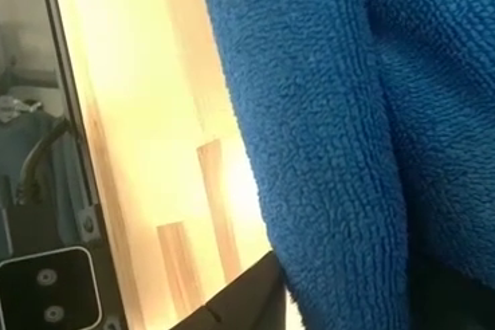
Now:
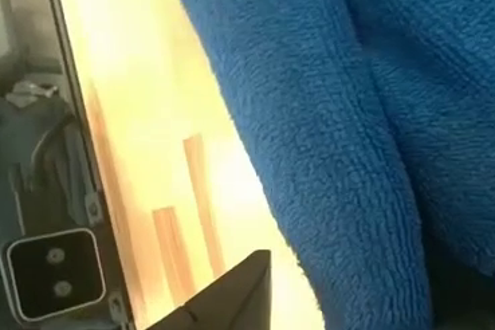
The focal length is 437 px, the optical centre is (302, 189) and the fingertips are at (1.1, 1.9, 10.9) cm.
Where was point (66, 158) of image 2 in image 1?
[59, 171]
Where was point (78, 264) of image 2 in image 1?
[71, 287]
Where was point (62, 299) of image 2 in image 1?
[53, 326]
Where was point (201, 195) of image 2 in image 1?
[217, 208]
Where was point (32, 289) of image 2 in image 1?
[20, 314]
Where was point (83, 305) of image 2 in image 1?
out of view
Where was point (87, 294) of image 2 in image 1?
[81, 320]
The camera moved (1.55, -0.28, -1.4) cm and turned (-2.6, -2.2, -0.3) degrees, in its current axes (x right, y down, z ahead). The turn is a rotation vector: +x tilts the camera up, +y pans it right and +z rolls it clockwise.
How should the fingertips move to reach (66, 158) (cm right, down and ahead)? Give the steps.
In image 1: (59, 171)
Lens distortion: small
Without the rotation = (59, 171) rotated by (2.6, 2.2, 0.3) degrees = (80, 150)
Shift in x = 80 - 66 = 14 px
Pixels from centre = 80 - 302 = -222 px
Depth = (focal length × move right - pixels from centre × move ahead) / shift = (437 × 1.55 - (-222) × (-1.4)) / 14 = (677.35 - 310.8) / 14 = 366.55 / 14 = 26.2 cm
Right of the camera = (x - centre x) × depth / focal length = (66 - 302) × 26.2 / 437 = -14.1 cm
Down from the camera = (y - centre y) × depth / focal length = (158 - 189) × 26.2 / 437 = -1.9 cm
Offset = (right, down, depth) - fingertips = (-14.1, -1.9, 26.2) - (1.1, 1.9, 10.9) = (-15.2, -3.8, 15.3) cm
If I closed now, would that point be between the fingertips? no
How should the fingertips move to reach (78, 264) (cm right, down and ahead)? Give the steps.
In image 1: (71, 287)
Lens distortion: small
Without the rotation = (71, 287) rotated by (2.6, 2.2, 0.3) degrees = (94, 264)
Shift in x = 94 - 78 = 16 px
Pixels from centre = 94 - 302 = -208 px
Depth = (focal length × move right - pixels from centre × move ahead) / shift = (437 × 1.55 - (-208) × (-1.4)) / 16 = (677.35 - 291.2) / 16 = 386.15 / 16 = 24.1 cm
Right of the camera ≈ -12.5 cm
Down from the camera ≈ 4.2 cm
Offset = (right, down, depth) - fingertips = (-12.5, 4.2, 24.1) - (1.1, 1.9, 10.9) = (-13.6, 2.3, 13.2) cm
If I closed now, would that point be between the fingertips? no
